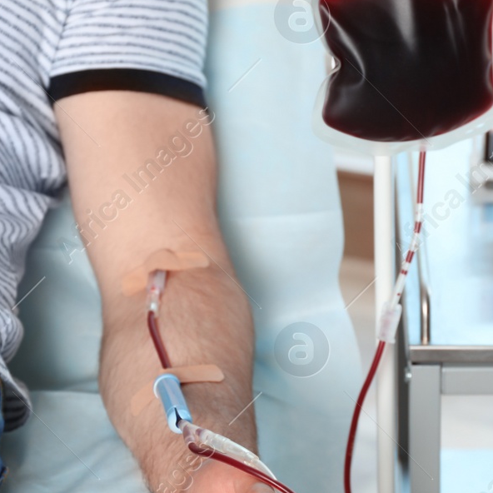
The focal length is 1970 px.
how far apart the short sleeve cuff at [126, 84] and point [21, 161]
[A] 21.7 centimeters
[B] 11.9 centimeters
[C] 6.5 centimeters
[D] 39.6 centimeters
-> [B] 11.9 centimeters
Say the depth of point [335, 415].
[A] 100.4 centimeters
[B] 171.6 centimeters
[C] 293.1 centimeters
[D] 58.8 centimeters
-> [B] 171.6 centimeters
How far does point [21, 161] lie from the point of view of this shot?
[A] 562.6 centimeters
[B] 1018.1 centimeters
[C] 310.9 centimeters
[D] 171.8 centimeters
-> [D] 171.8 centimeters
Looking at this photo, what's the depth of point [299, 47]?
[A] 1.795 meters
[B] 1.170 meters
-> [A] 1.795 meters
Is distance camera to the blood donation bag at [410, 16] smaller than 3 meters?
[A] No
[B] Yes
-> [B] Yes
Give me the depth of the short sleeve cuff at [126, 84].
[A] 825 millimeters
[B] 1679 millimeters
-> [B] 1679 millimeters
